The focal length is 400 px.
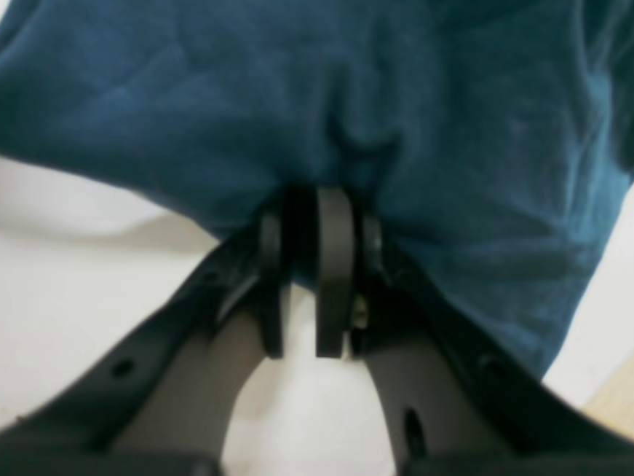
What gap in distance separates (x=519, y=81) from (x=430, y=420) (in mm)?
99

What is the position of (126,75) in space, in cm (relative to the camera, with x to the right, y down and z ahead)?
(-4.8, -4.0, 9.8)

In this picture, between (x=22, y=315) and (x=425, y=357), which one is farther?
(x=22, y=315)

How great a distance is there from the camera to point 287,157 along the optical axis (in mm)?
109

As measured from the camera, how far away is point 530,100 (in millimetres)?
117

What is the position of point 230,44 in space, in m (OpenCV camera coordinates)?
(-0.022, -0.050, 0.102)

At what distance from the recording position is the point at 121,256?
0.361 feet

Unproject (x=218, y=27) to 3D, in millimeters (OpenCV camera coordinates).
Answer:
(-25, -54, 101)

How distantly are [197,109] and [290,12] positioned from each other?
35mm

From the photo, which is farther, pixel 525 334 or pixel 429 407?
pixel 525 334

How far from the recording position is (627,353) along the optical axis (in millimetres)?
155

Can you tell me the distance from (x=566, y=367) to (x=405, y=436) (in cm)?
10.3

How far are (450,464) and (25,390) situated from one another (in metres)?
0.130

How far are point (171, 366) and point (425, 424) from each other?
4.6 centimetres

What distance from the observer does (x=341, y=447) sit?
143mm

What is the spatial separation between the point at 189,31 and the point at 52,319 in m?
0.088

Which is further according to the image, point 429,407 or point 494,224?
point 494,224

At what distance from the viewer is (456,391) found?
0.061 m

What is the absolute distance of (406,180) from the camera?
11.6cm

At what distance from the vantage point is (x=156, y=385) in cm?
5.7

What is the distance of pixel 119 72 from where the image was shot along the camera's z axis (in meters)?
0.097
